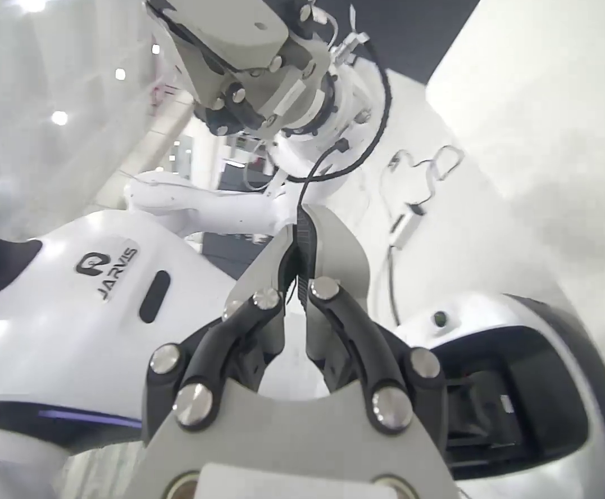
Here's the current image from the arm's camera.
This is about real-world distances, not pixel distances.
The distance of pixel 132,133 from pixel 485,277 is about 635 centimetres.
The camera is separated from pixel 127,9 by 397 centimetres.
The distance from the camera to pixel 485,277 comes out to 110 centimetres.
For pixel 97,465 versus pixel 23,287, the deeper object is pixel 97,465.
Measured from the camera, the closer of pixel 472,280 and pixel 132,133 is pixel 472,280.
